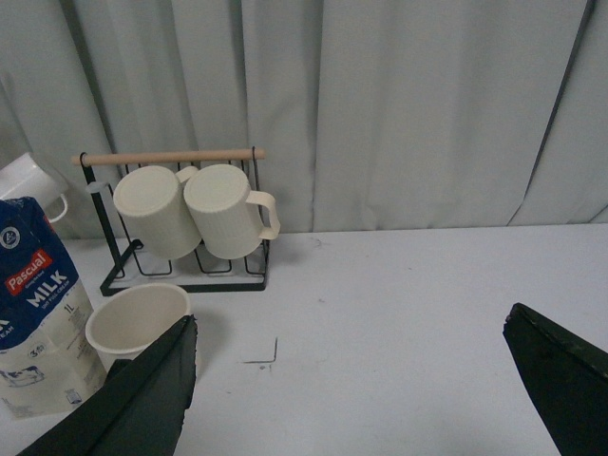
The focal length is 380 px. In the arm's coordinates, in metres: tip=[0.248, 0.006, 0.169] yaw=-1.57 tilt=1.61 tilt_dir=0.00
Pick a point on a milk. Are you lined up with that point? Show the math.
Milk: pixel (41, 312)
Spot straight below the gripper: below the picture
Offset right in the picture ~ -0.226 m
Offset up in the picture ~ 0.161 m
Picture right, in the arm's axes = (cos(yaw), sin(yaw)) = (cos(-1.57), sin(-1.57)) = (0.001, -1.000)
Picture up, in the arm's axes = (-sin(yaw), cos(yaw)) = (1.000, 0.001)
Move = offset right * picture right + offset up * picture up = -0.226 * (0.001, -1.000) + 0.161 * (1.000, 0.001) = (0.161, 0.226) m
Target = tip + move = (0.248, 0.006) + (0.161, 0.226) = (0.409, 0.232) m
Length of the move = sqrt(0.161**2 + 0.226**2) = 0.277 m
Lined up (within 0.02 m)? 0.277 >= 0.02, so no
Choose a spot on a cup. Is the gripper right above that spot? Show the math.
Cup: pixel (138, 320)
Spot straight below the gripper: below the picture
Offset right in the picture ~ -0.192 m
Offset up in the picture ~ 0.234 m
Picture right, in the arm's axes = (cos(yaw), sin(yaw)) = (cos(-1.57), sin(-1.57)) = (0.001, -1.000)
Picture up, in the arm's axes = (-sin(yaw), cos(yaw)) = (1.000, 0.001)
Move = offset right * picture right + offset up * picture up = -0.192 * (0.001, -1.000) + 0.234 * (1.000, 0.001) = (0.234, 0.192) m
Target = tip + move = (0.248, 0.006) + (0.234, 0.192) = (0.482, 0.198) m
Length of the move = sqrt(0.234**2 + 0.192**2) = 0.303 m
Lined up (within 0.02 m)? 0.303 >= 0.02, so no
